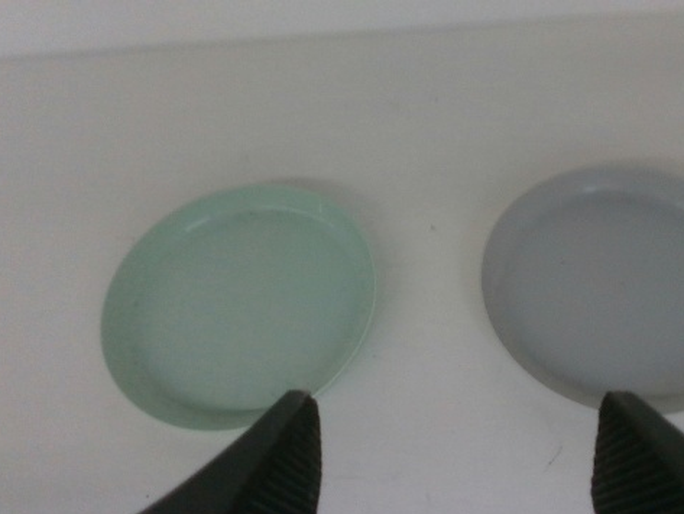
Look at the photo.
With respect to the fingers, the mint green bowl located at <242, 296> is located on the left.
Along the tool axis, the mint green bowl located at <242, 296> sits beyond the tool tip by 324 millimeters.
